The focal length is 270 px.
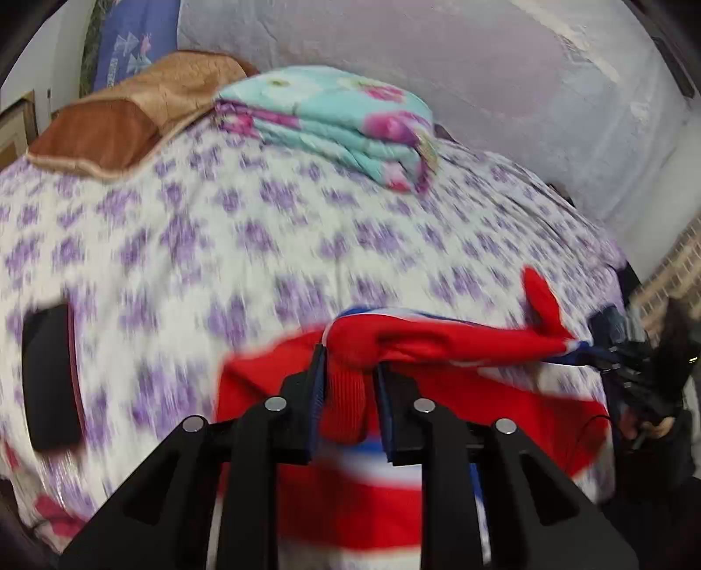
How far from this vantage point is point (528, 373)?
0.302m

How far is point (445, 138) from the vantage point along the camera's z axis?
72.3cm

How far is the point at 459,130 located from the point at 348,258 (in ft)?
2.281

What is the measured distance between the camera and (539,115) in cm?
54.7

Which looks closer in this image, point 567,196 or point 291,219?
point 291,219

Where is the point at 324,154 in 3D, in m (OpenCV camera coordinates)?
(-0.042, -0.233, 0.431)

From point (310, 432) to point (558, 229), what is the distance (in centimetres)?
94.5

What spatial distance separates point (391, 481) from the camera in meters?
0.169

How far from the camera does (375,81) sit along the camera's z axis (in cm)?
56.7

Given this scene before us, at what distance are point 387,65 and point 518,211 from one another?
1.880 feet

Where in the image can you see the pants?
(438, 338)

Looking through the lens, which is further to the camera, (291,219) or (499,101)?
(499,101)

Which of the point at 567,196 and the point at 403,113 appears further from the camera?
the point at 567,196

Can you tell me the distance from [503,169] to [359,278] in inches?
27.80

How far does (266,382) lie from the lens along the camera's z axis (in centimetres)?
14.3

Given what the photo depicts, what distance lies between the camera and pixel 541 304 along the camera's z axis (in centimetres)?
39.6

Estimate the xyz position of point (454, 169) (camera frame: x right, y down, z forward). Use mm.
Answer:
(294, -327, 657)

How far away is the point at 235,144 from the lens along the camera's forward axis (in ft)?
1.258
